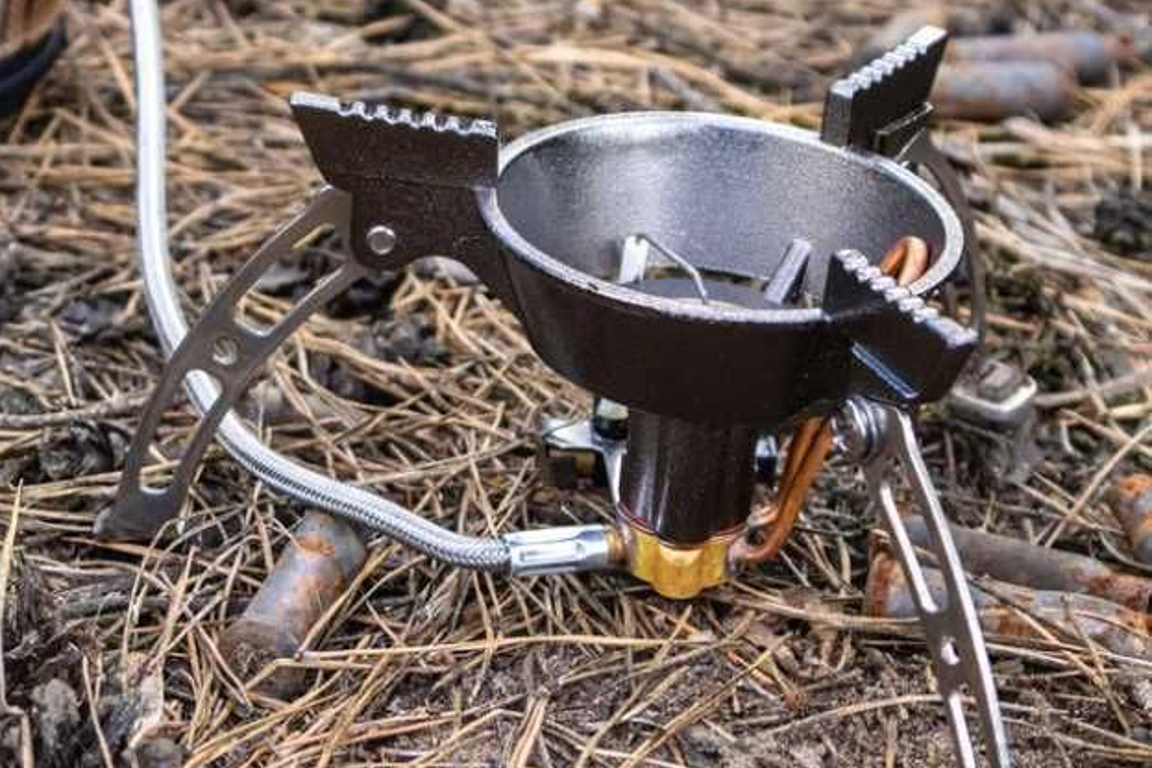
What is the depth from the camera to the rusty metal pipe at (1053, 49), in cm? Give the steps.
Opposite edges: (948, 58), (1151, 56)
Real size across the view ≈ 4.4 cm
Apparent size = √((1151 − 948)² + (58 − 56)²) = 203 px
Focal length ≈ 3070 px
Distance from the camera = focal length × real size / apparent size = 3070 × 4.4 / 203 = 66.5 cm
